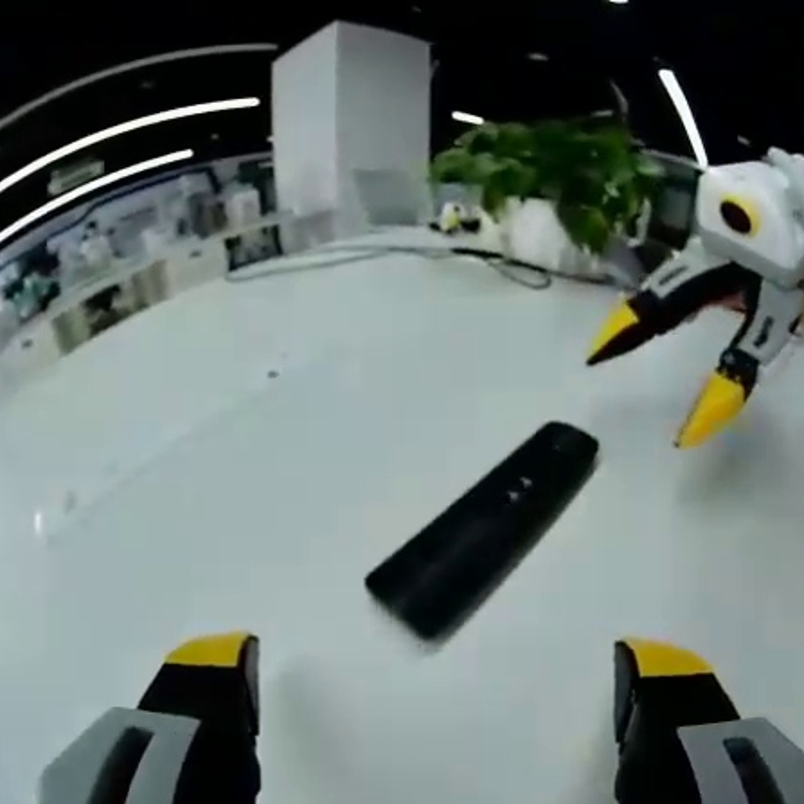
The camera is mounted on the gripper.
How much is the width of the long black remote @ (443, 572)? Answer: 0.039 m.
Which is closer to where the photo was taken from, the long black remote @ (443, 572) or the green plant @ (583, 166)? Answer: The long black remote.
